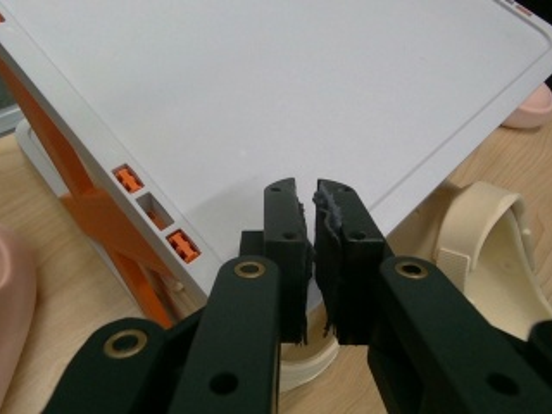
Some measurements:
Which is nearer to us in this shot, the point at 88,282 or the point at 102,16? the point at 102,16
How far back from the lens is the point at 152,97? around 0.113 meters
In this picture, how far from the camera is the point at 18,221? around 0.264 meters
